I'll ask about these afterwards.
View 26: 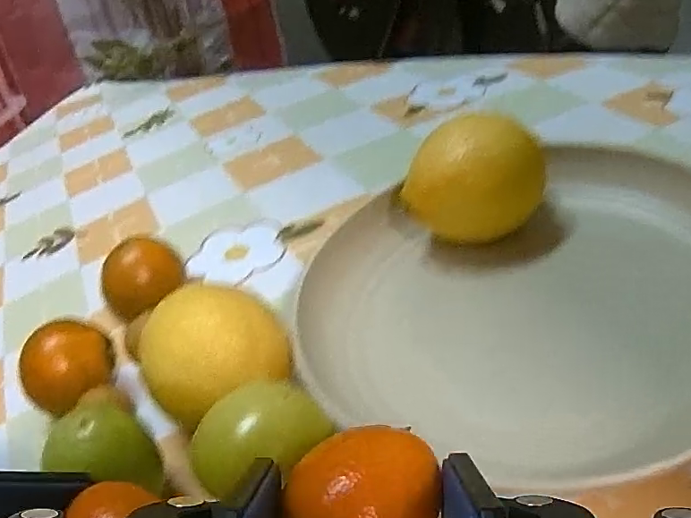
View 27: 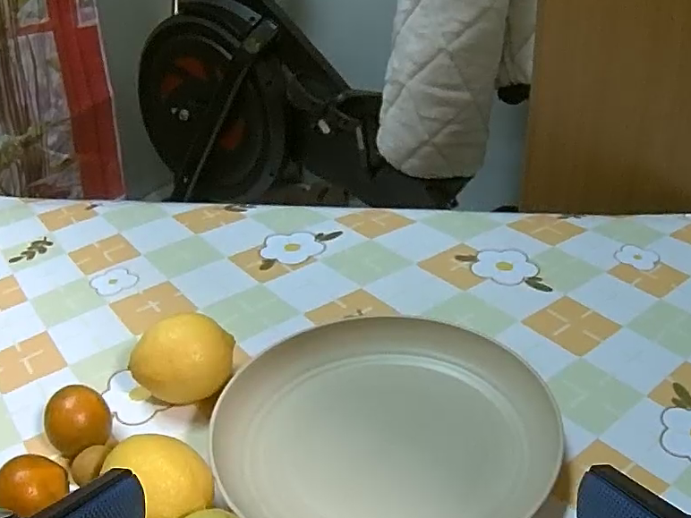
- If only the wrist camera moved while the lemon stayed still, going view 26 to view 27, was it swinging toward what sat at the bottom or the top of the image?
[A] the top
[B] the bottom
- A
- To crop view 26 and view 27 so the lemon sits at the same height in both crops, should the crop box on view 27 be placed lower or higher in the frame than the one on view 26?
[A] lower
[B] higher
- A
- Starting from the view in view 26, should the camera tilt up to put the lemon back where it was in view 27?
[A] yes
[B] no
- A
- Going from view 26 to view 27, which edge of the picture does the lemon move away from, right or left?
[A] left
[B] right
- B
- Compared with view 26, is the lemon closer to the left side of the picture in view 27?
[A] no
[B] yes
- B
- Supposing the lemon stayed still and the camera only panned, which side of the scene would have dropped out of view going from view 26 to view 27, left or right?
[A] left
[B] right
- A
